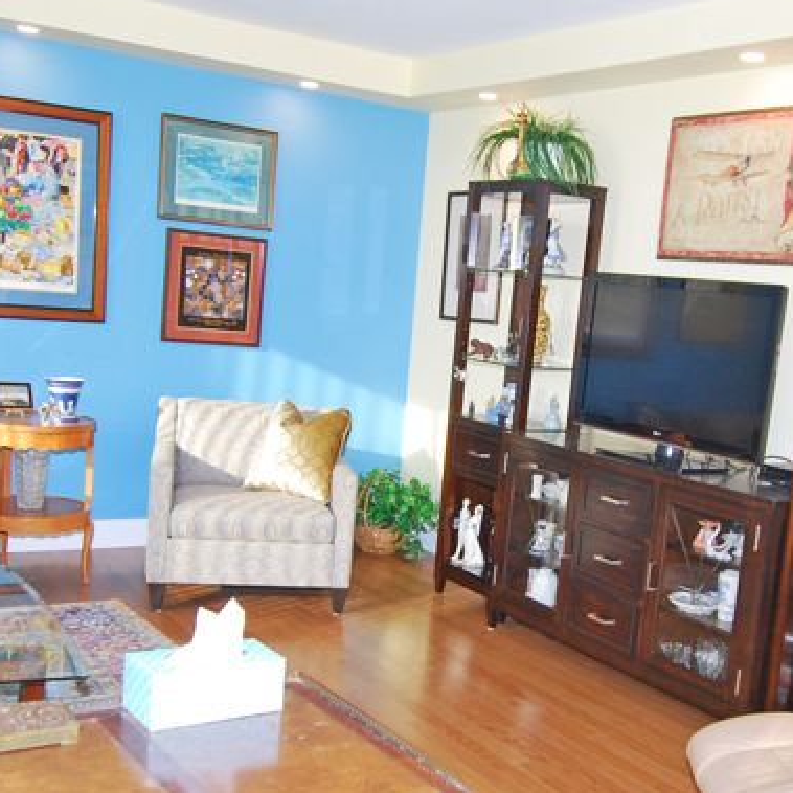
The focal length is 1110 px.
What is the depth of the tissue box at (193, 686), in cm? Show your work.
Edge pixels: (122, 693), (284, 677)
Real span ≈ 26.0 cm
Span in pixels = √((284 - 122)² + (693 - 677)²) = 163 px
Depth = focal length × real span / span in pixels = 1110 × 26.0 / 163 = 177.1 cm
